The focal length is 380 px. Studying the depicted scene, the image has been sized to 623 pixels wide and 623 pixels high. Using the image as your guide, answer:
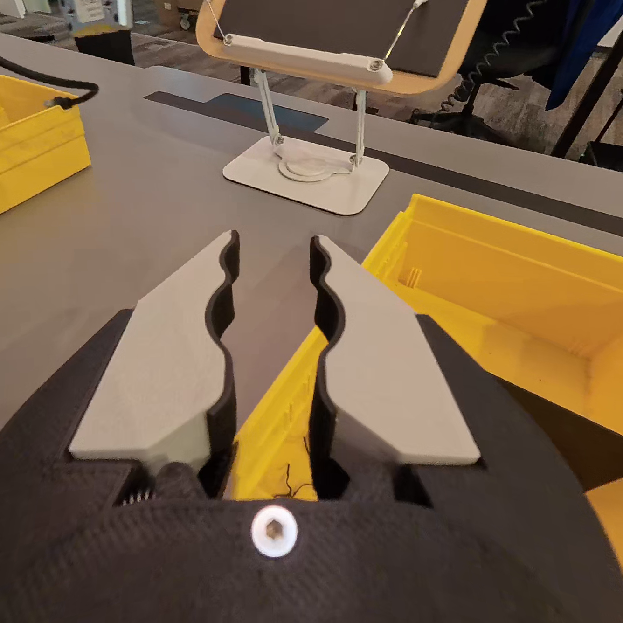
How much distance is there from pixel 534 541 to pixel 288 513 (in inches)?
1.36

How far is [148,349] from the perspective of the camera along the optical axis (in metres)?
0.080

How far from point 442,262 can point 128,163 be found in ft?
1.604

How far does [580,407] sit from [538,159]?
1.521 feet

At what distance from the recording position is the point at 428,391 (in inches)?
3.10

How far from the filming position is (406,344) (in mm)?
88

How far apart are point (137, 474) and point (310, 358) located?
0.616 feet

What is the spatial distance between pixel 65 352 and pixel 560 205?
2.102 ft

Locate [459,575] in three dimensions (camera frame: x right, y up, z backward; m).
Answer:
(0.017, -0.032, -0.052)

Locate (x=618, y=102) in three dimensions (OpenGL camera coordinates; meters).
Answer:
(2.145, 1.503, -2.768)

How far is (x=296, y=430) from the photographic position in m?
0.299

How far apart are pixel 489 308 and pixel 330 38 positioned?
13.50 inches

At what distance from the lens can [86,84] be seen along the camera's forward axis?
0.514 m

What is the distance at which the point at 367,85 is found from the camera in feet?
1.323

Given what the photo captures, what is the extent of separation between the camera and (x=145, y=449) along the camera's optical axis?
6.3cm

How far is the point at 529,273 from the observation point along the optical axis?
1.170 ft

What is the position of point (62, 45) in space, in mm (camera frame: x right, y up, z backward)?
(-2312, 2468, -3010)

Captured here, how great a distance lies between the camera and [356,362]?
83mm
